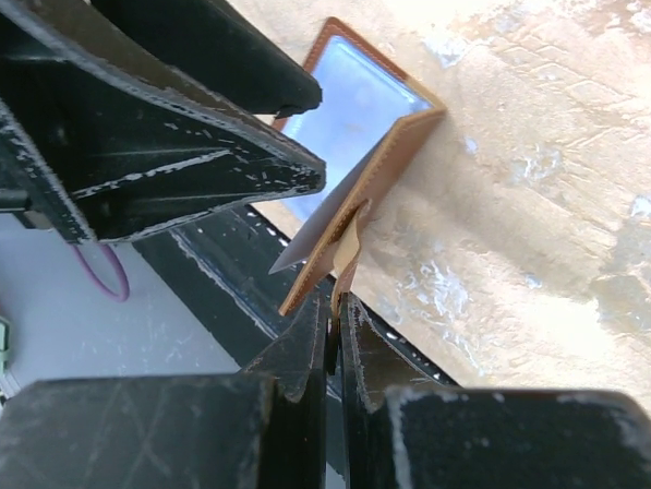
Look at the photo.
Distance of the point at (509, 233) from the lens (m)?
0.199 m.
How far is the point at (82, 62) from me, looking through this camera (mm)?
96 mm.
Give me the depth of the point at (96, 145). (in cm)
12.7 cm.
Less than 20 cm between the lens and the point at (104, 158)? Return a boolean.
True
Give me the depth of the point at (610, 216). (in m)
0.174 m.
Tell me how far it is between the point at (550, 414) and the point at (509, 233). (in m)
0.183 m.
